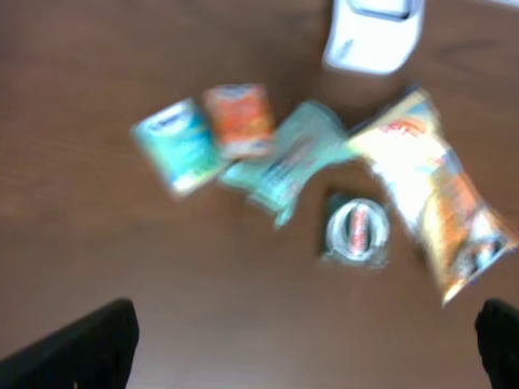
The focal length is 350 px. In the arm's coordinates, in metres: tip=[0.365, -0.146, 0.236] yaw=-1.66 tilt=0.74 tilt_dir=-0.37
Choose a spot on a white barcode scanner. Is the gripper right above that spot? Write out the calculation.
White barcode scanner: at (377, 25)
Going straight down, the gripper lands at: (237, 293)
Offset right in the picture ≈ 0.121 m
Offset up in the picture ≈ 0.262 m
Picture right, in the arm's axes = (cos(yaw), sin(yaw)) = (cos(-1.66), sin(-1.66)) = (-0.089, -0.996)
Picture up, in the arm's axes = (-sin(yaw), cos(yaw)) = (0.996, -0.089)
Move = offset right · picture right + offset up · picture up = 0.121 · (-0.089, -0.996) + 0.262 · (0.996, -0.089) = (0.250, -0.144) m
Goal = tip + move = (0.365, -0.146) + (0.250, -0.144) = (0.615, -0.290) m
Length of the move = √(0.250² + (-0.144)²) = 0.289 m
Lined up (within 0.02 m)? 0.289 ≥ 0.02, so no
